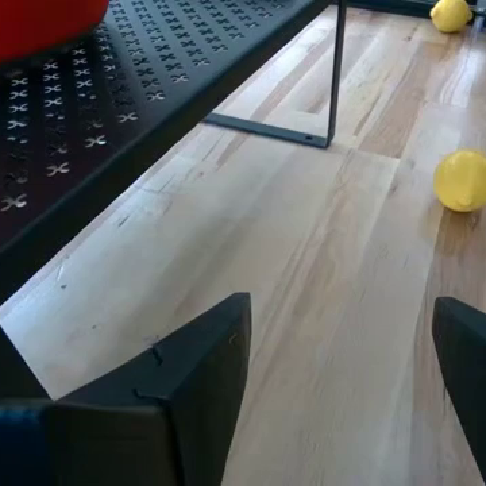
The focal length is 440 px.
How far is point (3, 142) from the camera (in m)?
0.14
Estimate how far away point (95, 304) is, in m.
0.27
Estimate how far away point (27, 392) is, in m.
0.13
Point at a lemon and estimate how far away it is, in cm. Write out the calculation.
Pixel: (463, 177)
Opposite edges: (465, 150), (465, 211)
Span in the image = 211 − 150 = 61 px
Actual span ≈ 4.4 cm
Distance = focal length × actual span / span in the image = 440 × 4.4 / 61 = 31.7 cm
